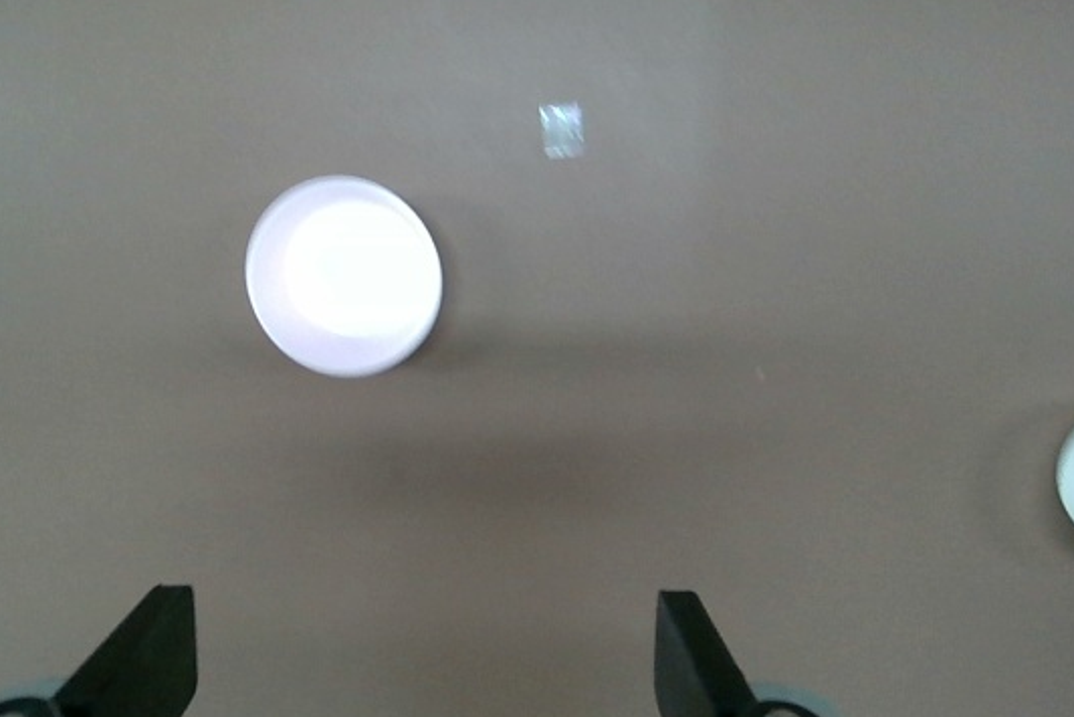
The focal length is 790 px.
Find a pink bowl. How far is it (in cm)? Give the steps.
Pixel: (346, 275)
Edge pixels: (344, 176), (344, 376)
Size in pixels = 376 − 176 = 200 px
Real size ≈ 13.0 cm
Distance from the camera = focal length × real size / size in pixels = 790 × 13.0 / 200 = 51.4 cm
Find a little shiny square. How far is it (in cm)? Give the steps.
Pixel: (562, 130)
Edge pixels: (559, 104), (566, 158)
Size in pixels = √((566 − 559)² + (158 − 104)²) = 54 px
Real size ≈ 3.5 cm
Distance from the camera = focal length × real size / size in pixels = 790 × 3.5 / 54 = 51.2 cm
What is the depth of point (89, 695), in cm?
11.4
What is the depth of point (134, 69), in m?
0.51
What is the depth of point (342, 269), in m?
0.52
